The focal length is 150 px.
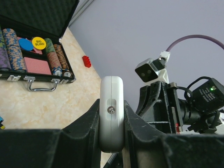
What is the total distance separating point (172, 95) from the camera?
282mm

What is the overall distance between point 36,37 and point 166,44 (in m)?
0.587

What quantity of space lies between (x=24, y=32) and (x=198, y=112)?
0.602m

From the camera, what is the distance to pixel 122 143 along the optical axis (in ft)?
0.327

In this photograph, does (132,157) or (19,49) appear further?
(19,49)

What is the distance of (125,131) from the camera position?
4.06 inches

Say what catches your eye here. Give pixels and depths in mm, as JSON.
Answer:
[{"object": "remote", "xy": [112, 101], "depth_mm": 107}]

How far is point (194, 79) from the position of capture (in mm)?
733

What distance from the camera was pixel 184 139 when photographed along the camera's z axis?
3.4cm

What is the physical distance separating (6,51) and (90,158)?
0.481 metres

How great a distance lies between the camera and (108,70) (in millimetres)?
901

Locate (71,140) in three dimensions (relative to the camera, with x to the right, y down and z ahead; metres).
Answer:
(-0.012, 0.016, 0.043)

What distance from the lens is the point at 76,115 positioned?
0.569 m

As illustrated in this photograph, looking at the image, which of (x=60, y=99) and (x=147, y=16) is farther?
(x=147, y=16)

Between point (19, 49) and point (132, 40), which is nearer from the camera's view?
point (19, 49)

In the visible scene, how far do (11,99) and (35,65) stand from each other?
0.143 meters

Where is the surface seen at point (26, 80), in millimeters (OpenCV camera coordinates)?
(-257, -12, 452)

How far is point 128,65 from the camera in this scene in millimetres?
849
